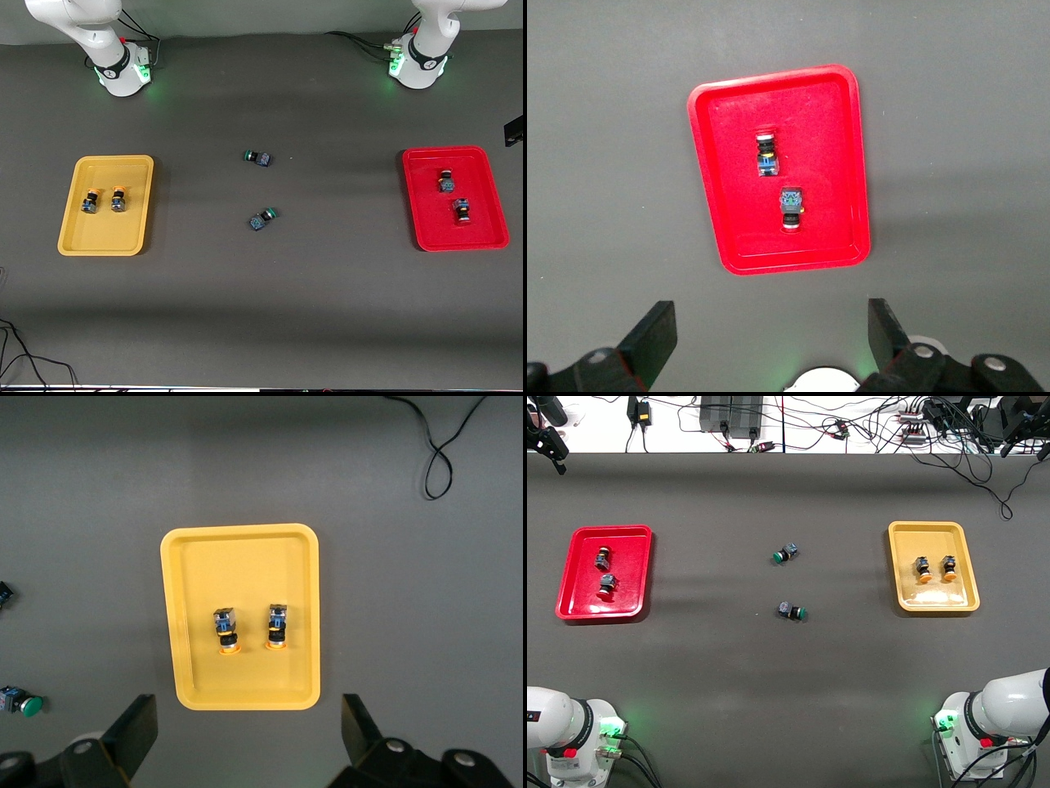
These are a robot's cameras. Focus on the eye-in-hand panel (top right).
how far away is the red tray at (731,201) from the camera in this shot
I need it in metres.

approx. 0.585 meters

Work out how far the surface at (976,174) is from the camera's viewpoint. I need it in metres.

approx. 0.537 meters

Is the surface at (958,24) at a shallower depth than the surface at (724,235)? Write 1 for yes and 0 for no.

1

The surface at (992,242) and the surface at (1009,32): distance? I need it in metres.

approx. 0.336 meters

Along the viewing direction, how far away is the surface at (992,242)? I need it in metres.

approx. 0.569 meters

